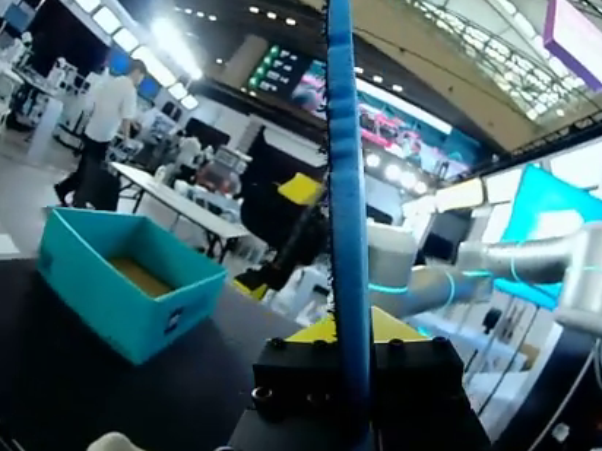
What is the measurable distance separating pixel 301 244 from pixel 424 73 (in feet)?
19.287

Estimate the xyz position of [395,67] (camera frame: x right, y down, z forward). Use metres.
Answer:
(1.808, -3.161, 5.401)

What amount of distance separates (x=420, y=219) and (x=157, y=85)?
21.267ft

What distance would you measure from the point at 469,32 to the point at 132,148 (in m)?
6.487

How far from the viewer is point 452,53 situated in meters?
4.603

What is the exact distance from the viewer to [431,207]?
6.128 metres

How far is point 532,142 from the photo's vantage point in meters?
4.583

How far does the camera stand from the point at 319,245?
0.353 m

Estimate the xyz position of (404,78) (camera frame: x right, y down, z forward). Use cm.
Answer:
(203.0, -301.0, 553.0)

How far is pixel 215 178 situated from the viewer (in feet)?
18.602

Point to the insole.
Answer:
(342,155)

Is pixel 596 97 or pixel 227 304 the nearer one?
pixel 227 304

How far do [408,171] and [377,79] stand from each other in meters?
2.175

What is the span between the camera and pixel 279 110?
6.532 metres

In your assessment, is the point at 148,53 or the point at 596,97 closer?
the point at 596,97

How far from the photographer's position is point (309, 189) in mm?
261

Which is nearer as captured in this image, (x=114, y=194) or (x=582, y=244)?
(x=582, y=244)

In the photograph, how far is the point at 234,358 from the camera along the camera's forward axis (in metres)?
0.638
